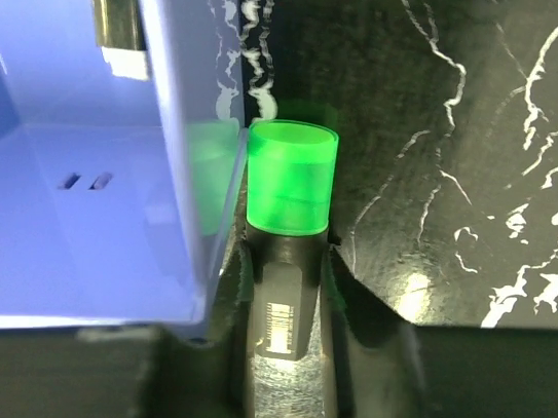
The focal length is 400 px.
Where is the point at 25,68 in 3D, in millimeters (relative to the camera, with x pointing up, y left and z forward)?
(40, 72, 116)

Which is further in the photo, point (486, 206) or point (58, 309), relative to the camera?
point (486, 206)

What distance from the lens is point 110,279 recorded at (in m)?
0.08

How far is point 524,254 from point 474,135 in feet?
0.18

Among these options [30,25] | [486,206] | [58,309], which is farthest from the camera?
[486,206]

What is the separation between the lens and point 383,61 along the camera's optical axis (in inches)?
4.36

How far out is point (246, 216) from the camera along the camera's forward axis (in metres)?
0.15

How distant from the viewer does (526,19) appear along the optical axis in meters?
0.10

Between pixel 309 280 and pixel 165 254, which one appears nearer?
pixel 165 254

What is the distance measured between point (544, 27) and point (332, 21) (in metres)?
0.06

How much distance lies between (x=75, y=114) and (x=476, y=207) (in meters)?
0.13

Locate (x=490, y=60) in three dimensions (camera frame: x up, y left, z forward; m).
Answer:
(0.041, -0.059, 0.107)

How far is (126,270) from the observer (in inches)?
3.14

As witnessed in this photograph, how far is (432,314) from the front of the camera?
0.543ft

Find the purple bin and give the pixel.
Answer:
(86,207)

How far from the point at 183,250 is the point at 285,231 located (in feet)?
0.16

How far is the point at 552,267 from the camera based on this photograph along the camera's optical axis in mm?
145

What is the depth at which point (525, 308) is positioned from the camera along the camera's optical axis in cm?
15.8

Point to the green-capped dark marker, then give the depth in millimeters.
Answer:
[290,197], 121 millimeters
